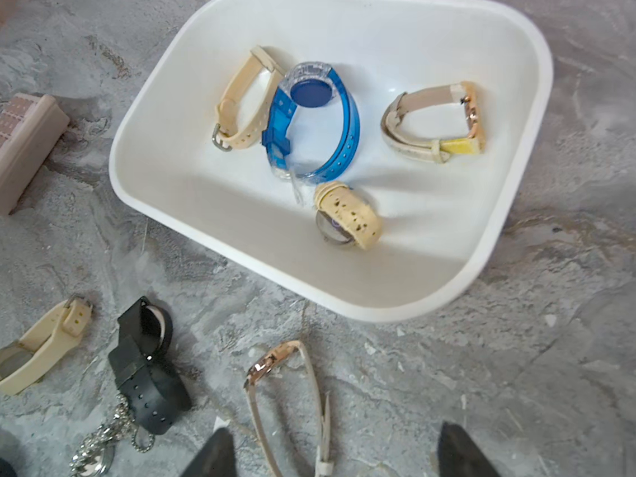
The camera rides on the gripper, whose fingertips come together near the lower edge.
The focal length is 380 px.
**Question:** how far left-right is the tan-strapped watch seen at (324, 466) relative to the hand
**Answer:** left 0.010m

**Question:** Does the blue watch seen at (312, 84) lie left or right of the jaws?
[a] right
[b] left
**Answer:** b

**Question:** Looking at the image, is the cream watch seen at (59, 329) situated on the gripper's left or right?
[a] right
[b] left
**Answer:** b

**Question:** What's the approach distance from the fingertips to the cream watch seen at (59, 329)?
[a] 0.153m
[b] 0.042m
[c] 0.022m
[d] 0.080m
**Answer:** a

**Question:** How far ahead of your fingertips is the tan-strapped watch seen at (324, 466), counting only the way the gripper faces?
[a] 0.160m
[b] 0.063m
[c] 0.100m
**Answer:** b

**Question:** As viewed from the wrist camera, by how much is the blue watch seen at (312, 84) above or below the gripper's line?
[a] down 0.059m
[b] up 0.059m
**Answer:** b

